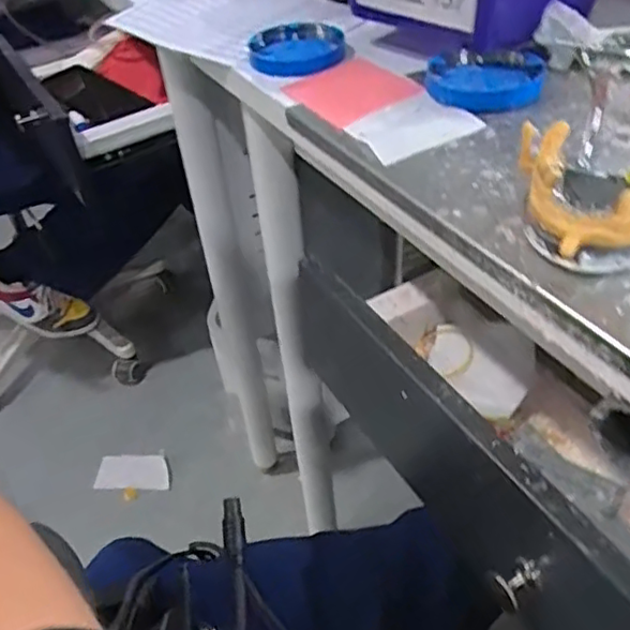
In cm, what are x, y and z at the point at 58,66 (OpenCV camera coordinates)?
(-36.7, -35.5, 94.3)

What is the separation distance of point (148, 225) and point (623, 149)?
1.03 metres

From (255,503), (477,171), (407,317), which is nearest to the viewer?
(477,171)

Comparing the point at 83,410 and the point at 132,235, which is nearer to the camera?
the point at 132,235

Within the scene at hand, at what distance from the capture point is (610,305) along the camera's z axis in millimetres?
297

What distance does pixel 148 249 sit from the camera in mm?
1556

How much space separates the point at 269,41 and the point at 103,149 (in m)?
0.31

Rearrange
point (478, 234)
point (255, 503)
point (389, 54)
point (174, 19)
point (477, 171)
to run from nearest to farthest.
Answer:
point (478, 234) → point (477, 171) → point (389, 54) → point (174, 19) → point (255, 503)

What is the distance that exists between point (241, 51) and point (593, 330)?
41.8 centimetres

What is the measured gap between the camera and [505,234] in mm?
345

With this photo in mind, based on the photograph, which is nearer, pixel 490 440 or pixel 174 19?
pixel 490 440

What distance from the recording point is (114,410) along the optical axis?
1432 mm

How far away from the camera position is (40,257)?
1.32m

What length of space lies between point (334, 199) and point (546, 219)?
0.30 meters

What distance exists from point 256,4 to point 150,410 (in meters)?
0.94

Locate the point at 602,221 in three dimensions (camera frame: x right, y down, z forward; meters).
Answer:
(0.129, -0.042, 0.296)

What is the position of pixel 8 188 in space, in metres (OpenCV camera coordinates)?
(-0.497, -0.205, 1.066)

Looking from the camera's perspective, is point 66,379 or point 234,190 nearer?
point 234,190

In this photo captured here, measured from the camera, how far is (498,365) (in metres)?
0.48

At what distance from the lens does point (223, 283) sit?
3.566 ft

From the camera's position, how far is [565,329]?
12.16 inches

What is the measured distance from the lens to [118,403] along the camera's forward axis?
1445 millimetres

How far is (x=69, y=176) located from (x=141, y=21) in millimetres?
459
